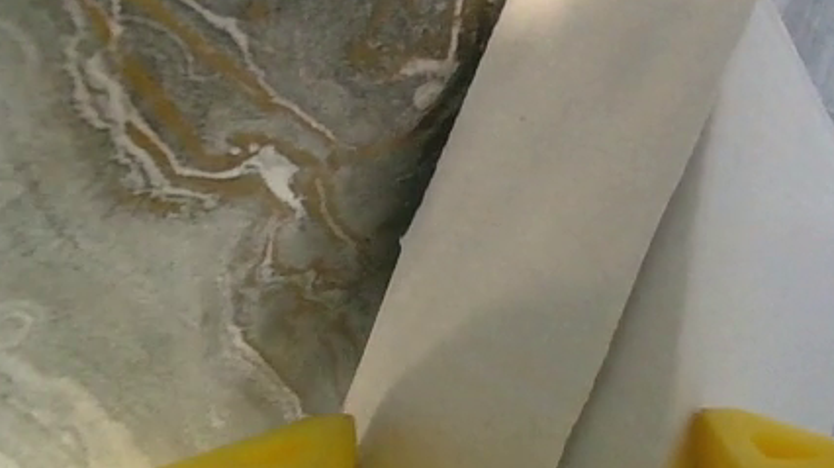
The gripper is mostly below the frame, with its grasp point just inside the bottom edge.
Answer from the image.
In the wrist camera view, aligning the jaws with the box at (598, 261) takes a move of 0.8cm to the right and 2.7cm up.
